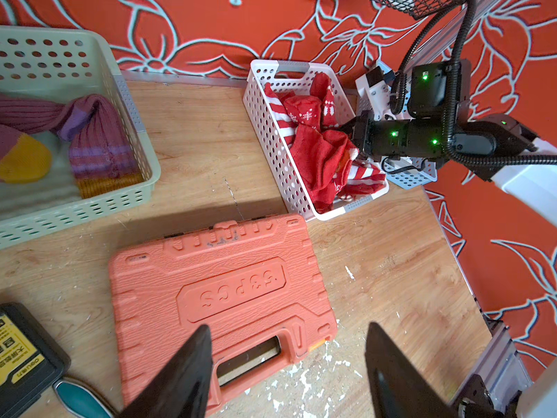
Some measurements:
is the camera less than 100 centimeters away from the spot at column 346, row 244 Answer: Yes
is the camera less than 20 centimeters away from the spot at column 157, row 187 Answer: No
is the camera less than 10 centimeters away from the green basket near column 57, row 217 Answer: No
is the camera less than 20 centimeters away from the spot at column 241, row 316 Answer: No
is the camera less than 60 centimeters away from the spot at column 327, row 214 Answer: Yes
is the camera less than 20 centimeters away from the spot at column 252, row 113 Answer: No
